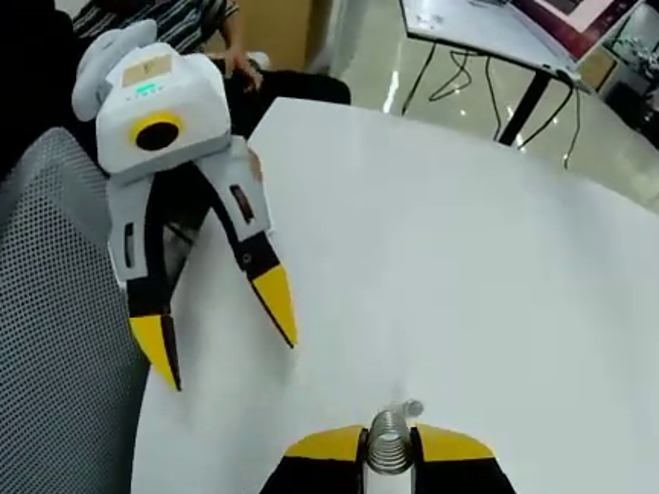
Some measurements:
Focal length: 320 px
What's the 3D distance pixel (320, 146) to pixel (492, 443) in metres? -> 0.363
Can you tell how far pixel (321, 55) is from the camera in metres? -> 2.145
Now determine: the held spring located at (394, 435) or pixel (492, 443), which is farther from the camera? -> pixel (492, 443)
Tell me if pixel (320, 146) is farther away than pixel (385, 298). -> yep
